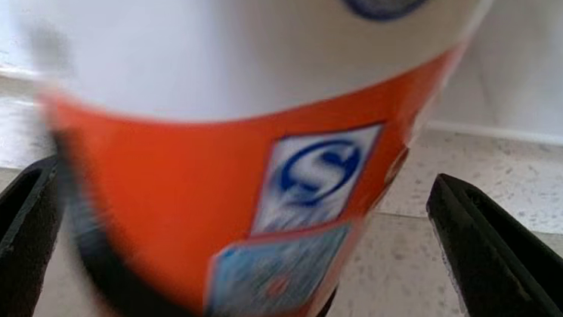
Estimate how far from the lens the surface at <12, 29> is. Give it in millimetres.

183 millimetres

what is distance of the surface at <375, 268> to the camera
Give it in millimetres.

221 millimetres

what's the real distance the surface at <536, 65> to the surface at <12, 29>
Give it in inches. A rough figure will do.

8 inches

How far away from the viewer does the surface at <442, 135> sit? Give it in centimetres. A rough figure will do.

23 centimetres

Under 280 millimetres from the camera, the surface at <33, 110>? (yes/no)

Yes

